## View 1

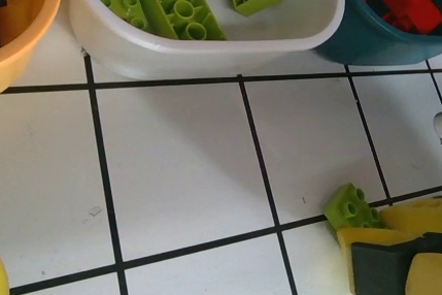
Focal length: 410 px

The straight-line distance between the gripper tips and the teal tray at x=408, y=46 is 9 inches.
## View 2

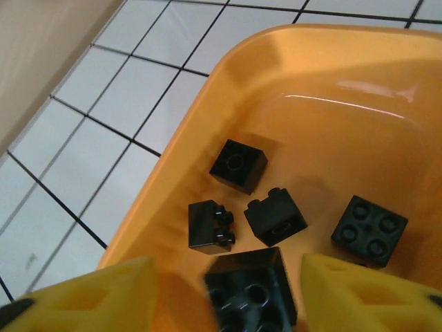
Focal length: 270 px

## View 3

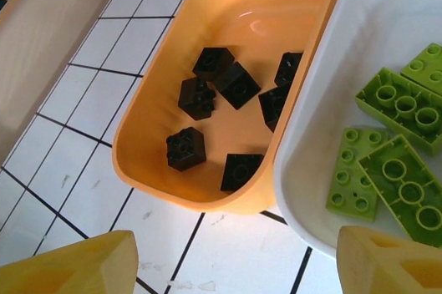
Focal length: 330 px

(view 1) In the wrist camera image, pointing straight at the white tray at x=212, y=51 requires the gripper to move up.
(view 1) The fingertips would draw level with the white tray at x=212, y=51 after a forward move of 5 inches.
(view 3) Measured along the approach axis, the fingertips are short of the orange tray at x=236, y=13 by 13 inches.
